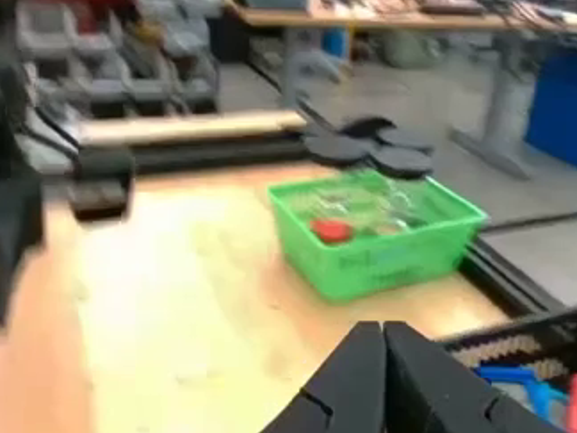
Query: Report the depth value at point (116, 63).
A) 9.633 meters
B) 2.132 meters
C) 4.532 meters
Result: B) 2.132 meters
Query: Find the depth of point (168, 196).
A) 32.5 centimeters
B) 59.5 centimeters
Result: B) 59.5 centimeters
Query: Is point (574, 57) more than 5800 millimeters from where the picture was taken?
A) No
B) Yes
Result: A) No
